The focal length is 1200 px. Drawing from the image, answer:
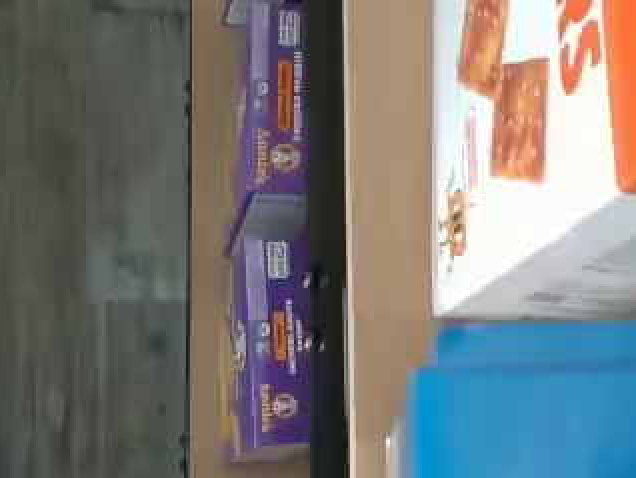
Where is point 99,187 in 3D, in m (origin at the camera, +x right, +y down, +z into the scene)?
(-0.188, -0.044, 1.065)

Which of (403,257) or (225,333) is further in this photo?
(225,333)

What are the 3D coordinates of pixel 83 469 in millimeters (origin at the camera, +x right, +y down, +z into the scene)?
(-191, 188, 1003)

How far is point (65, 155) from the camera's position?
3.505ft

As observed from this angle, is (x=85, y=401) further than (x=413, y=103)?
Yes

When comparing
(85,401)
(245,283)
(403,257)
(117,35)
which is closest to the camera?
(403,257)

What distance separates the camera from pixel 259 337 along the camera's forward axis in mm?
784

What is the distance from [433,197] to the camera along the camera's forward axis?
34.3 cm

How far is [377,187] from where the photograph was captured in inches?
13.60

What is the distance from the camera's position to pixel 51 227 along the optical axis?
3.446 ft

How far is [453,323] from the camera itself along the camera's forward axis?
0.34 m

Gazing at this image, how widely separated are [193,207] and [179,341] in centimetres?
11.8

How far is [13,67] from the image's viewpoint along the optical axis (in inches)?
42.61

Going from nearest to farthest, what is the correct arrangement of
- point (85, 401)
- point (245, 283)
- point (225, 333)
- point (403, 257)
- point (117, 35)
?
point (403, 257), point (245, 283), point (225, 333), point (85, 401), point (117, 35)

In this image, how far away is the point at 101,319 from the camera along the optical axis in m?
1.04

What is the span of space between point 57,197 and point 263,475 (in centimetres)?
30.3

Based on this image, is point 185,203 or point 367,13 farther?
point 185,203

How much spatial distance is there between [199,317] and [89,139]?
20.2 centimetres

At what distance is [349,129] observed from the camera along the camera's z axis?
0.35 meters

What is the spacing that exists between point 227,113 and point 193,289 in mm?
152

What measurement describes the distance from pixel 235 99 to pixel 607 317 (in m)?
0.62

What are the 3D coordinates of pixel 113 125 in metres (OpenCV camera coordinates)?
(-0.178, -0.099, 1.082)

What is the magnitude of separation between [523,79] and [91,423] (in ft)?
2.64
